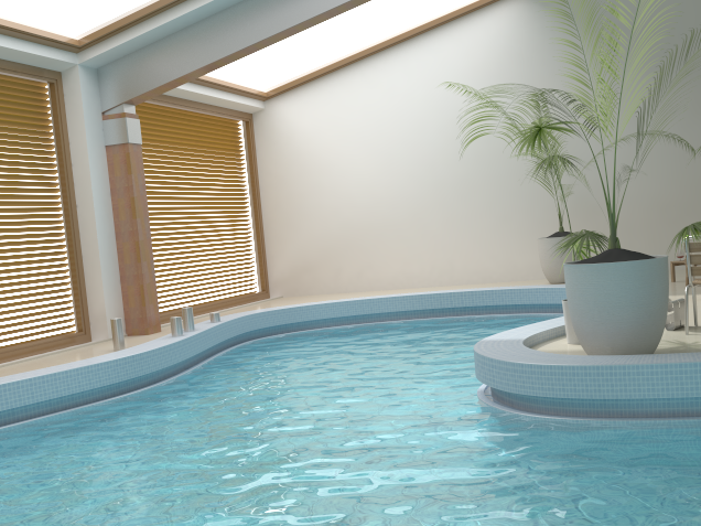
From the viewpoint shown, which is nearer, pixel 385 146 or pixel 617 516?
pixel 617 516

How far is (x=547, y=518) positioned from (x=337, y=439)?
209 centimetres

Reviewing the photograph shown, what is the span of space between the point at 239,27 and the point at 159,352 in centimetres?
380

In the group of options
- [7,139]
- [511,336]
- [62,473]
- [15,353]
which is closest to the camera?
[62,473]

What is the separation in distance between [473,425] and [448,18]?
10.1 m

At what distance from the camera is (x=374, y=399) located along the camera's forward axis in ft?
23.3

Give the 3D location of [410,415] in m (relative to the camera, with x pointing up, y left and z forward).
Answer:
(-1.00, -0.40, 6.41)

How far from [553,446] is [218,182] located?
10.8 m

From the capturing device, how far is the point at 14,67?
1013 cm

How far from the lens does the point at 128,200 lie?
36.7 feet

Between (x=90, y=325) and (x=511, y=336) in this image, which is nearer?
(x=511, y=336)

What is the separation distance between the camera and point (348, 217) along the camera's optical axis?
15.6 metres

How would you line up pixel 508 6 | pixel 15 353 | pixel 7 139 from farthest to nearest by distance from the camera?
1. pixel 508 6
2. pixel 7 139
3. pixel 15 353

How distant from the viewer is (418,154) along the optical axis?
50.0 ft

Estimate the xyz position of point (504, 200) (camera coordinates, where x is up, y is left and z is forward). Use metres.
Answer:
(0.94, -2.32, 14.87)

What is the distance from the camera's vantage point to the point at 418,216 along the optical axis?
1528cm

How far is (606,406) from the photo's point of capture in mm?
5803

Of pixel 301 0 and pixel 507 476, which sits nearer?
pixel 507 476

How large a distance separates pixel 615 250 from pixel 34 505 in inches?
152

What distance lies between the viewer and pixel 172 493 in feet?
16.0

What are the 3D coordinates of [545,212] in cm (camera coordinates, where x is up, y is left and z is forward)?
(75, -290, 1470)

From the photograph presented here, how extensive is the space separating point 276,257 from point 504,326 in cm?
578

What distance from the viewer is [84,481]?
532cm
